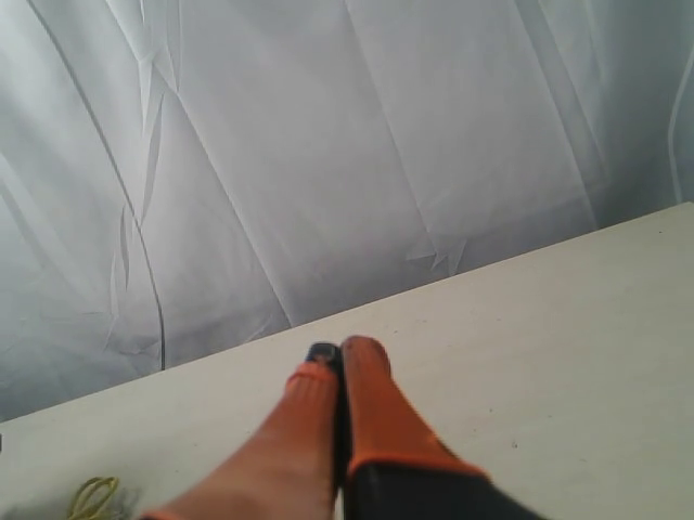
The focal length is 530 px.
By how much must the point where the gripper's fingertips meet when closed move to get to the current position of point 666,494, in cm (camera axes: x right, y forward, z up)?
(20.4, 22.1, -13.0)

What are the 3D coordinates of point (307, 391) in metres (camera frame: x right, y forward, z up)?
(-0.007, 0.092, -0.026)

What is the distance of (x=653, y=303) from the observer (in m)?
0.52

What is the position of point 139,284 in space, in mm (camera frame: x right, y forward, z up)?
(-316, 822, -68)

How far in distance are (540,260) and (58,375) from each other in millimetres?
776

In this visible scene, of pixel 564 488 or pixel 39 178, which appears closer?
pixel 564 488

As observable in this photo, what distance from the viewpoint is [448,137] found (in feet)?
2.37

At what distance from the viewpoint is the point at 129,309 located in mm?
839

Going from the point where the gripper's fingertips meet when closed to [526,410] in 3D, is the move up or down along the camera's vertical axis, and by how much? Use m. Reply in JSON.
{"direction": "down", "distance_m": 0.111}

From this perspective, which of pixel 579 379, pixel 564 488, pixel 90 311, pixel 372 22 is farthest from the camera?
pixel 90 311

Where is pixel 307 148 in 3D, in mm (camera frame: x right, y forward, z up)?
(-53, 736, 126)

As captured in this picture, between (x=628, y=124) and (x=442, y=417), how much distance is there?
0.48m

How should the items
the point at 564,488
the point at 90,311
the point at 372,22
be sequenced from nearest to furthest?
1. the point at 564,488
2. the point at 372,22
3. the point at 90,311

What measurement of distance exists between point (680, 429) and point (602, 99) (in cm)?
45.8

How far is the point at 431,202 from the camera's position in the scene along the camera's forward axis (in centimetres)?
75.8

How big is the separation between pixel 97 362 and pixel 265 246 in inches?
13.91

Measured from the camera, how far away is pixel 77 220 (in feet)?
2.58

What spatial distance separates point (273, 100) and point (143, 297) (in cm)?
37.0

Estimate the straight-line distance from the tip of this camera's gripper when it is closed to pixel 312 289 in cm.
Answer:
70.0

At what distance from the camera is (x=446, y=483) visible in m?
0.07

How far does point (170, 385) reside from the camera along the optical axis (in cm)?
72.7

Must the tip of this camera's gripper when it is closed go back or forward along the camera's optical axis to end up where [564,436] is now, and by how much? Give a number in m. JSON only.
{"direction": "forward", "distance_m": 0.291}

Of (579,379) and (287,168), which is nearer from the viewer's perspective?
(579,379)

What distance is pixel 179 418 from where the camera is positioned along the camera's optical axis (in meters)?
0.64

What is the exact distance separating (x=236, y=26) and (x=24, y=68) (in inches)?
11.30

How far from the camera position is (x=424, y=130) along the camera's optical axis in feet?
2.36

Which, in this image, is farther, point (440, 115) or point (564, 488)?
point (440, 115)
